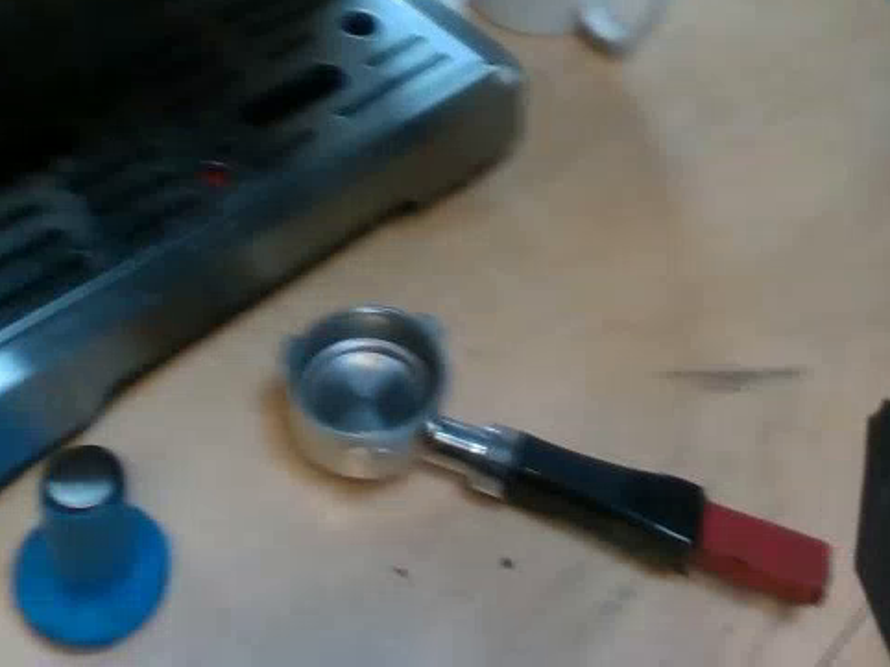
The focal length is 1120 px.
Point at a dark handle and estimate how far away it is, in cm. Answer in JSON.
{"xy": [647, 510], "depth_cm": 40.1}
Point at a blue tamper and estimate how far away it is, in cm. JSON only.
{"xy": [93, 566], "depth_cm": 34.8}
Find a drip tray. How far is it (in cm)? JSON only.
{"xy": [12, 259], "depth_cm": 39.6}
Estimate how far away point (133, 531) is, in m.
0.371
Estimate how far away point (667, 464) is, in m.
0.446
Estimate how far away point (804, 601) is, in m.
0.402
